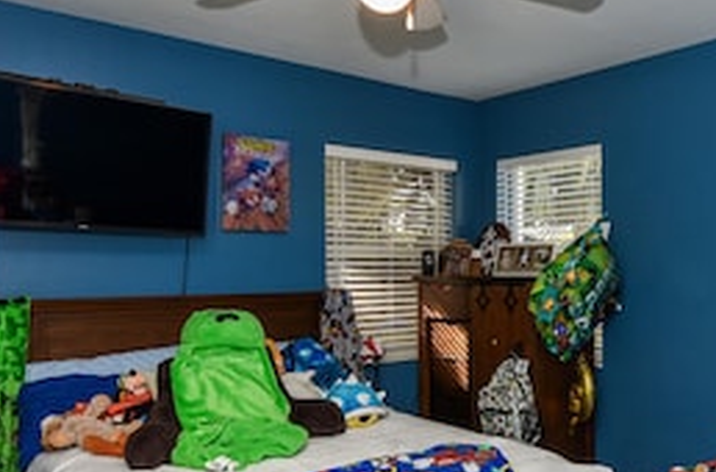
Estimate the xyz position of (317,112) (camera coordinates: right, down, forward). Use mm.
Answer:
(-161, -664, 4446)

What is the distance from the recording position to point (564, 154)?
171 inches

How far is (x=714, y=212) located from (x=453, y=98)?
2.03 m

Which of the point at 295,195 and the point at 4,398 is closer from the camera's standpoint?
the point at 4,398

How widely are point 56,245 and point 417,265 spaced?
6.25ft

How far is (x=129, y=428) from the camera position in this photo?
10.4 feet

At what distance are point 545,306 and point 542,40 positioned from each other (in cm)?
133

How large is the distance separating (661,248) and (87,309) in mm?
2709

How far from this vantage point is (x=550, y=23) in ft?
11.3

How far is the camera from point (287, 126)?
436 cm

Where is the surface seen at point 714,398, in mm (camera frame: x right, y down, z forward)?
(1739, 796, 3397)

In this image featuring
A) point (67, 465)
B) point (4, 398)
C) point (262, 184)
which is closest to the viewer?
point (67, 465)

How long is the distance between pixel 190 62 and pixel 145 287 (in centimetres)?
111

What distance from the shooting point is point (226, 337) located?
3.35m

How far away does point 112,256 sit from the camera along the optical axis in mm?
3948

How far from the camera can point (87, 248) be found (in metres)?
3.90

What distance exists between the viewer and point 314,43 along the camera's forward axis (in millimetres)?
4019

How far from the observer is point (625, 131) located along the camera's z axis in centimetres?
395

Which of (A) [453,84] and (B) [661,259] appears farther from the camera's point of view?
(A) [453,84]

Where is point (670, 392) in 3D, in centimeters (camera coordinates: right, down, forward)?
(161, 81, 364)

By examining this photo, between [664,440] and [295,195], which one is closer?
[664,440]

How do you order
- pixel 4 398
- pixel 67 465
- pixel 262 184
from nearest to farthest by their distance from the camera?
pixel 67 465 → pixel 4 398 → pixel 262 184

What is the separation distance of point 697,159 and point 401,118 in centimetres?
186
